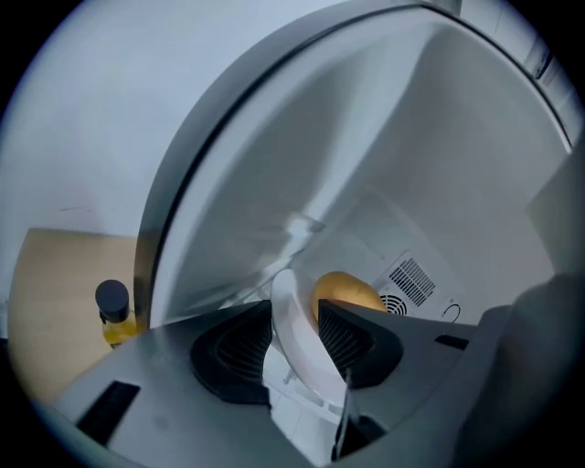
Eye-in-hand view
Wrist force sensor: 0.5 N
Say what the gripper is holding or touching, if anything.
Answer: The gripper seems to have a curved white object between its fingers, though it's not clear whether it is gripping it.
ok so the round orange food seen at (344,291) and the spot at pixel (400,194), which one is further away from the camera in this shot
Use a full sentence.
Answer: Comparing how far the round orange food seen at (344,291) and the spot at pixel (400,194) are from the camera, the farther is the spot at pixel (400,194).
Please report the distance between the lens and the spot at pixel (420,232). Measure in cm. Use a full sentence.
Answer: The camera is separated from the spot at pixel (420,232) by 16.6 centimetres.
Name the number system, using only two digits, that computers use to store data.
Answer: Binary
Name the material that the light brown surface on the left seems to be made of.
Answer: Wood or wood-look board
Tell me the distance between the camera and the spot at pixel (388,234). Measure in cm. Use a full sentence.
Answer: The estimated depth of the spot at pixel (388,234) from the camera is 18.5 centimetres.
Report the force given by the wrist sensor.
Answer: 0.5 N
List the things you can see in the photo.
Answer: A gripper with black ribbed fingers, a rounded tan-orange object, a curved white object, a large pale curved surface with a dark edge, and a dark-capped bottle by a light brown surface.
